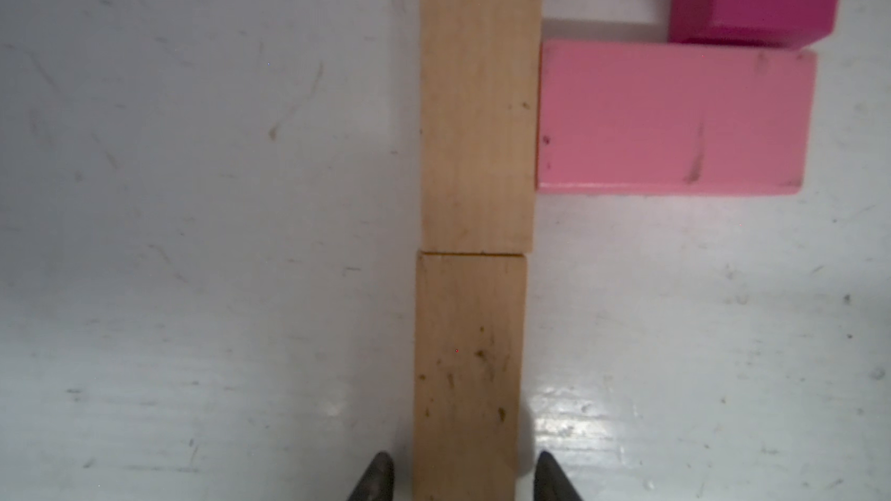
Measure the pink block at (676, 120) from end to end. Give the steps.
Physical size ≈ 5.9 cm
Endpoints: (540, 115), (808, 125)
Size in the image = sqrt((808 - 540)^2 + (125 - 115)^2) = 268 px
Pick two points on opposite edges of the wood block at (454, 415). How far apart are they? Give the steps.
Physical size ≈ 2.4 cm
Endpoints: (414, 415), (517, 417)
Size in the image = sqrt((517 - 414)^2 + (417 - 415)^2) = 103 px
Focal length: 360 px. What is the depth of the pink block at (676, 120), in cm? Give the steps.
Depth = focal length * physical size / size in the image = 360 * 5.9 / 268 = 7.9 cm
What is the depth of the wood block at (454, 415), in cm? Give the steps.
Depth = focal length * physical size / size in the image = 360 * 2.4 / 103 = 8.4 cm
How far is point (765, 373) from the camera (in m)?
0.099
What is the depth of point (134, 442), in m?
0.092
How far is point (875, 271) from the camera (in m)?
0.097
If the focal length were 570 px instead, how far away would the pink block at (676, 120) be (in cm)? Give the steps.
Depth = focal length * physical size / size in the image = 570 * 5.9 / 268 = 12.5 cm
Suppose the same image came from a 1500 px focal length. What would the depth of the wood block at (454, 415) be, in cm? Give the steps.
Depth = focal length * physical size / size in the image = 1500 * 2.4 / 103 = 35.0 cm
